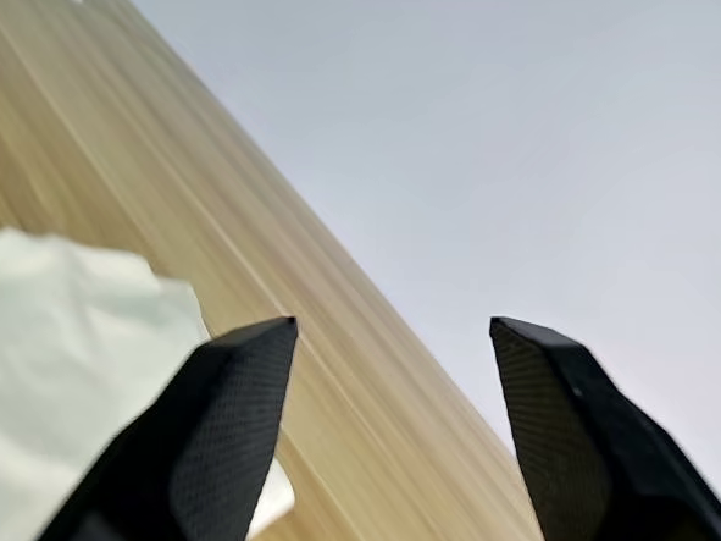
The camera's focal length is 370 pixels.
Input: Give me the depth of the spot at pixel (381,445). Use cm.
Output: 35.8 cm
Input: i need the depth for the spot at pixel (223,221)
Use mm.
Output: 407 mm
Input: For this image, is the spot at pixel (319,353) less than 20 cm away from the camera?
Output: no
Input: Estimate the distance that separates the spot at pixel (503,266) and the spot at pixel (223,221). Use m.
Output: 0.390 m
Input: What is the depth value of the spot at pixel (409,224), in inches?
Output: 23.0 in
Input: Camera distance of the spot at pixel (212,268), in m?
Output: 0.343 m
